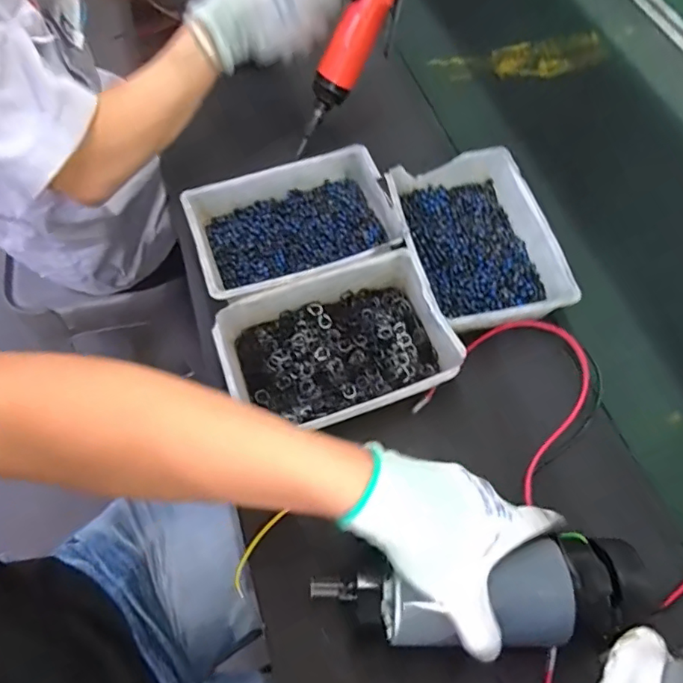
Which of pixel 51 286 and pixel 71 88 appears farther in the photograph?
pixel 51 286

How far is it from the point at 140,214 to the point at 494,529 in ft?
2.02

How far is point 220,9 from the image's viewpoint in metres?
0.53

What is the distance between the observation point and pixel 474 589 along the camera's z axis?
1.084 feet

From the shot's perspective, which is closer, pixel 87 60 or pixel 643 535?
pixel 643 535

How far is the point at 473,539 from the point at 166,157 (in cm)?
61.7

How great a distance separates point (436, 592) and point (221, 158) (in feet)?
2.09

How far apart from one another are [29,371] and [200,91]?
0.37m

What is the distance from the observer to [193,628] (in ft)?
1.76

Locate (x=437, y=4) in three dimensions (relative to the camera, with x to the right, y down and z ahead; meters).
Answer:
(0.186, -0.653, 1.021)

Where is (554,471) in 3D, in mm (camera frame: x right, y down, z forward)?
(183, 112, 455)

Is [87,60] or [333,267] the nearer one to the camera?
[333,267]

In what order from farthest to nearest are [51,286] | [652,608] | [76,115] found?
[51,286] → [76,115] → [652,608]

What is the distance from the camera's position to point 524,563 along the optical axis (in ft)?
1.23

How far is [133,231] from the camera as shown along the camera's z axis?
0.73 metres

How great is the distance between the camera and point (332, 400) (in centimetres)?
48.2

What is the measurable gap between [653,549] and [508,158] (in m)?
0.40

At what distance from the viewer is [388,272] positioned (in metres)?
0.53

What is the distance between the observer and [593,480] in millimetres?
452

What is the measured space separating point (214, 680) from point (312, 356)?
376 millimetres

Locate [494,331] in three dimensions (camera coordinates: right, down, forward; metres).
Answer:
(0.151, -0.010, 0.522)

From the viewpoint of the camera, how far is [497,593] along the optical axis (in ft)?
1.20

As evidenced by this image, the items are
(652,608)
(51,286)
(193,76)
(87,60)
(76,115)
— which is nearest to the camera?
(652,608)
